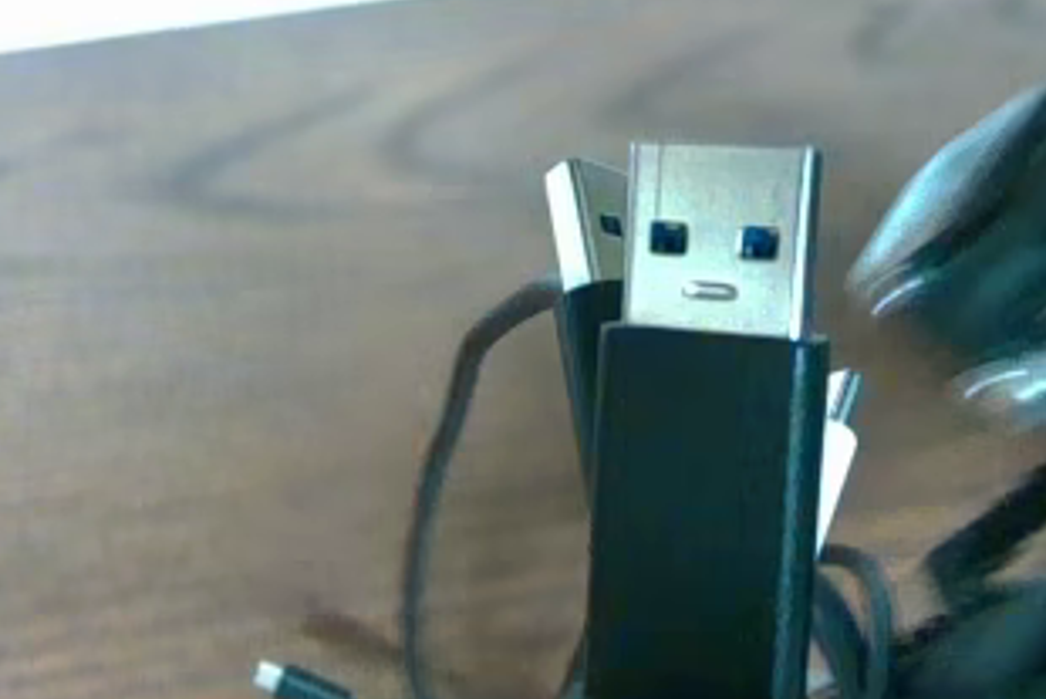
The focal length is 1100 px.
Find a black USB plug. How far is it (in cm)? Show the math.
Pixel: (717, 363)
Edges: (594, 448), (820, 457)
Apparent size = sqrt((820 - 594)^2 + (457 - 448)^2) = 226 px
Actual size: about 1.7 cm
Depth = focal length * actual size / apparent size = 1100 * 1.7 / 226 = 8.3 cm
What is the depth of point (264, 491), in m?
0.402
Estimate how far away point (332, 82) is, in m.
0.509
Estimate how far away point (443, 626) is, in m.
0.384
